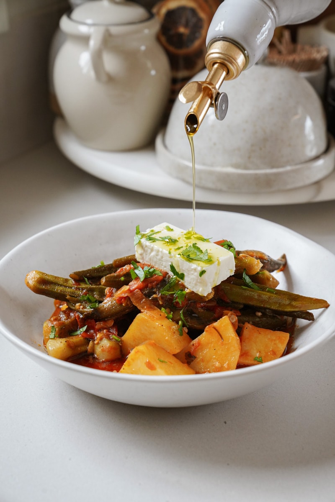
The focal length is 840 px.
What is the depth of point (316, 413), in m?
0.58
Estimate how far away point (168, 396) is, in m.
0.52
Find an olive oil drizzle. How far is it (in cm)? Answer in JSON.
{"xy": [193, 178], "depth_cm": 62.9}
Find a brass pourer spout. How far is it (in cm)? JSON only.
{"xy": [209, 88], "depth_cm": 55.8}
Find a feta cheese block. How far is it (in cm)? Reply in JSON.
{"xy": [184, 256], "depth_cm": 58.9}
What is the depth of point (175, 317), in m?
0.60
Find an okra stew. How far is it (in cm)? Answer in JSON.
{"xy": [171, 318], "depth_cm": 59.5}
